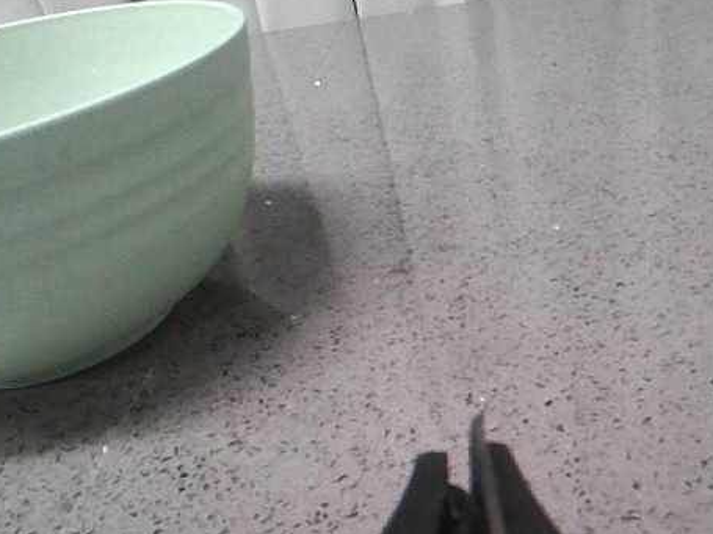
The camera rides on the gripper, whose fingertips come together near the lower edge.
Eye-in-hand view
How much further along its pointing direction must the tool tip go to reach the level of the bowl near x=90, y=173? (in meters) 0.107
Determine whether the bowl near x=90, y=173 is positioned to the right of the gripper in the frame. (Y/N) N.
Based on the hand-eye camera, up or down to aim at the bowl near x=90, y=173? up
